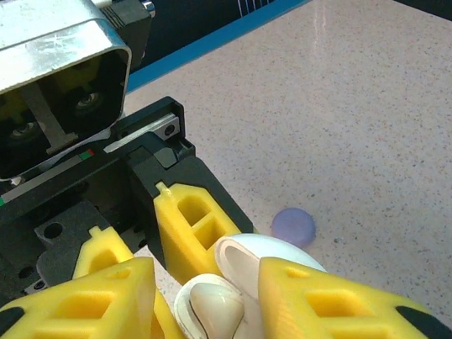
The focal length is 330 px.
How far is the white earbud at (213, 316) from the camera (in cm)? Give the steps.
True size ~ 1.4 cm
Opposite edges: (196, 316), (243, 316)
Size in pixels = 243 - 196 = 47 px
Distance = focal length * true size / size in pixels = 330 * 1.4 / 47 = 9.8 cm
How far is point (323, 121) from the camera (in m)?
0.490
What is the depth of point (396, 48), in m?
0.553
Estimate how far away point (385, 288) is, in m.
0.330
